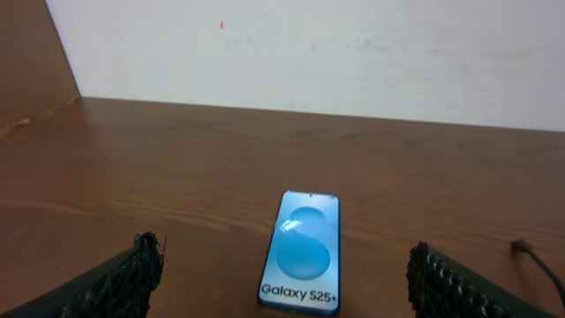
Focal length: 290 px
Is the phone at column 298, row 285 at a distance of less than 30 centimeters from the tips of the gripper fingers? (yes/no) yes
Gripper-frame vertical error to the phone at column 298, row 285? 14.8 centimeters down
